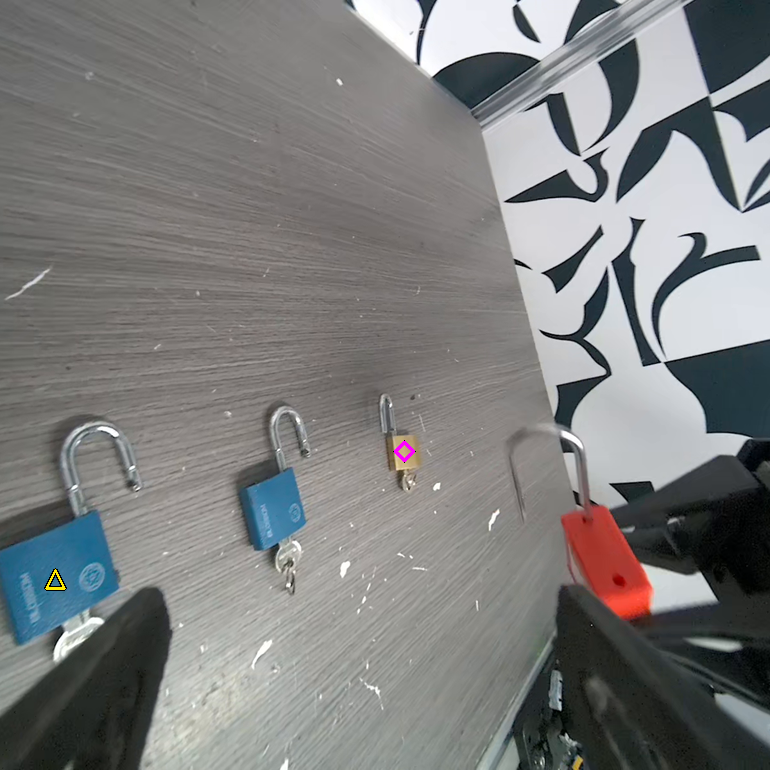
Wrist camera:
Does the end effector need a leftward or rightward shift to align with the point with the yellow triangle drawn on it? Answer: left
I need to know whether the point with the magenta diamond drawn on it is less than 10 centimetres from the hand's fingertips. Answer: no
